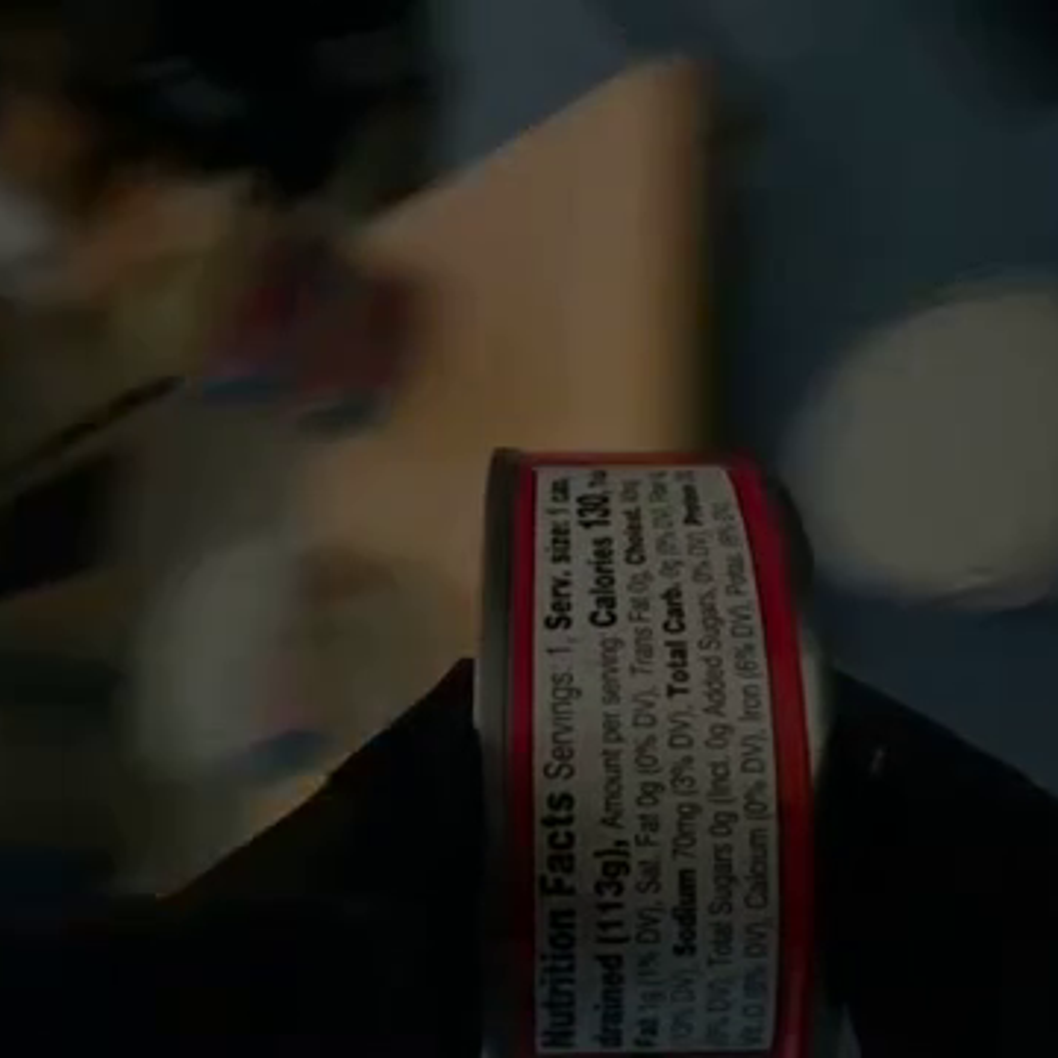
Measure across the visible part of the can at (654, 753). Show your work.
Real size ≈ 2.9 cm
Edges: (486, 753), (818, 753)
Size in pixels = 818 - 486 = 332 px
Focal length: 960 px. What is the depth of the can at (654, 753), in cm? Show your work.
Distance = focal length × real size / size in pixels = 960 × 2.9 / 332 = 8.4 cm
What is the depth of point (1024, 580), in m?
0.218
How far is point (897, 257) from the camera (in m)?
0.299
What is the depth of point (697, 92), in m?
0.376
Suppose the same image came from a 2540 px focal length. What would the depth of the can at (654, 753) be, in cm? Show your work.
Distance = focal length × real size / size in pixels = 2540 × 2.9 / 332 = 22.2 cm
